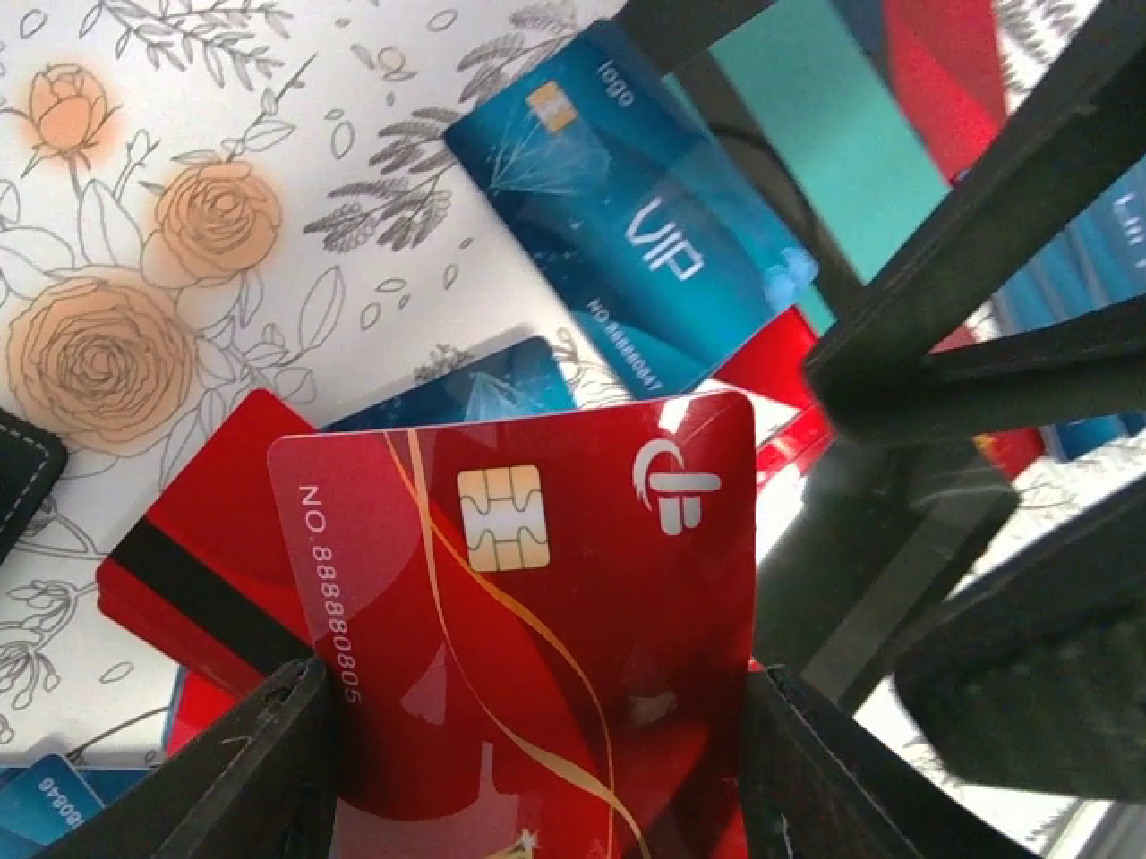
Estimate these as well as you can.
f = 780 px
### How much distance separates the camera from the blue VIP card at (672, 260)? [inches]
7.6 in

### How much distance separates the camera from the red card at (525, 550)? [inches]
3.1 in

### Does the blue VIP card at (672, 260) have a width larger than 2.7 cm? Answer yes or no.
yes

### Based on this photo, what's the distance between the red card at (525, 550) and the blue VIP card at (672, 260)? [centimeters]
13.1 cm

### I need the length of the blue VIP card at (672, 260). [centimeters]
8.6 cm

